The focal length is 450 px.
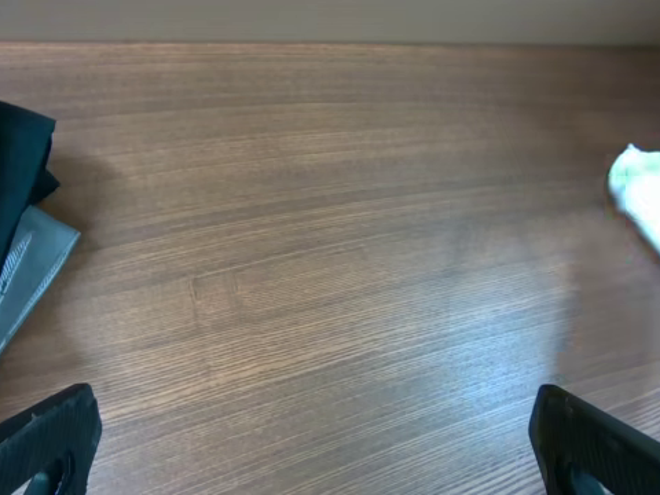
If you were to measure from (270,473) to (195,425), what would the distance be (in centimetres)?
6.7

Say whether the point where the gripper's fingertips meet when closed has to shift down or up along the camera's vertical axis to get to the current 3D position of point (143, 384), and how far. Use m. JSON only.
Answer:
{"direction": "down", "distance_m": 0.070}

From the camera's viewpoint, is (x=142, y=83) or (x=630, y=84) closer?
(x=142, y=83)

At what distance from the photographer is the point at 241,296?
38.8 cm

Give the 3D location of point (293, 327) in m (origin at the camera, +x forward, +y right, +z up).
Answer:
(0.390, -0.032, -0.070)

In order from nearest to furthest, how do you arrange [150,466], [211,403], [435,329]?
1. [150,466]
2. [211,403]
3. [435,329]

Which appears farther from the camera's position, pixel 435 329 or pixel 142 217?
pixel 435 329

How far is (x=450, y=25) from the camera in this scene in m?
0.602

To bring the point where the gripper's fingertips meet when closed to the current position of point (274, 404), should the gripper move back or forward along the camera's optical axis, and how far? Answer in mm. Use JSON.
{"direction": "forward", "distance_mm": 262}

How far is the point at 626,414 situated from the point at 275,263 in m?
0.388

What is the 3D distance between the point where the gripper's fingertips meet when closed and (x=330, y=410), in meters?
0.292

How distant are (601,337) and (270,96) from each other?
0.450 metres

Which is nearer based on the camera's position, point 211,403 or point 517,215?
point 211,403

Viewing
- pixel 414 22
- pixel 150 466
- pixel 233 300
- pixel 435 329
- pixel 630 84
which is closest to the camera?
pixel 150 466

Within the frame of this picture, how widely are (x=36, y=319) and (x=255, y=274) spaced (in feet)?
0.570

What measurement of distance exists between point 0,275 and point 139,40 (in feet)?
1.008

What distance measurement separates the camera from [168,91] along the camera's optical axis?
0.457 metres

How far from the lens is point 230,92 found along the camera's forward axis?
18.93 inches

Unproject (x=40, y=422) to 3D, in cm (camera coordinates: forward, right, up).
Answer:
(7.4, -5.0, -3.0)

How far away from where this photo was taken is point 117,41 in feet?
1.523

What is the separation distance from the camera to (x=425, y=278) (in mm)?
454

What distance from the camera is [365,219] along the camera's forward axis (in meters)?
0.463

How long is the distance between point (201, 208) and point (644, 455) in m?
0.390

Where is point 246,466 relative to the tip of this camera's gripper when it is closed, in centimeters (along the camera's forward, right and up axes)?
(23.8, -5.9, -13.1)

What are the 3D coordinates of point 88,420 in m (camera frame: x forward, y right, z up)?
(0.090, -0.050, -0.036)

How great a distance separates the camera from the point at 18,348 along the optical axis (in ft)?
1.048

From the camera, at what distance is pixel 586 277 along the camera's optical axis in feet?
1.718
